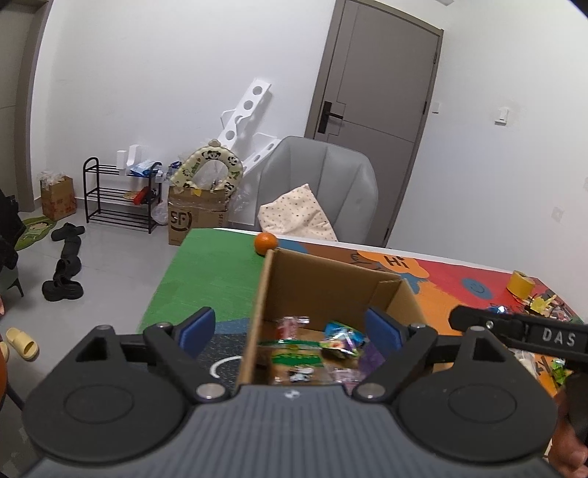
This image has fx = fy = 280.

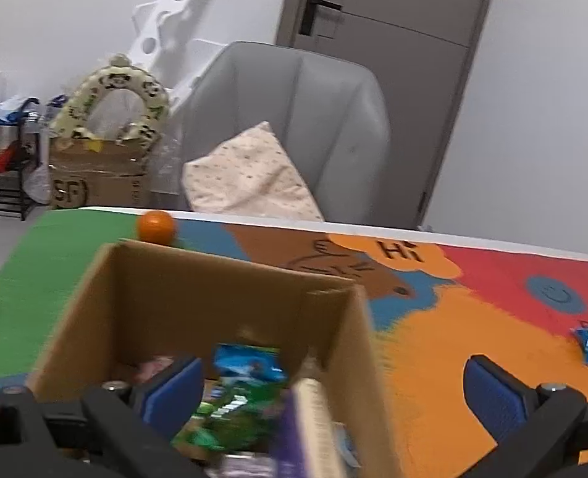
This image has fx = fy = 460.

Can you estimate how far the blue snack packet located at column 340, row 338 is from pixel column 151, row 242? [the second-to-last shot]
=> 5.9 ft
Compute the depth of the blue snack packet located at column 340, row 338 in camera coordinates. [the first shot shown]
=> 0.9 ft
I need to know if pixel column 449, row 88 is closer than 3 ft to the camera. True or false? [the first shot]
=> False
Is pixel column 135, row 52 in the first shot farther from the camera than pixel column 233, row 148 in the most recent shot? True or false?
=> True
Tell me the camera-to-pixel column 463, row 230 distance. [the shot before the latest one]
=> 4.3 ft
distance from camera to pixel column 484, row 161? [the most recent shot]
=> 5.7 ft
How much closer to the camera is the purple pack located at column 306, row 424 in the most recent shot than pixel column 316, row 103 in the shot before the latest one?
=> 4.9 ft
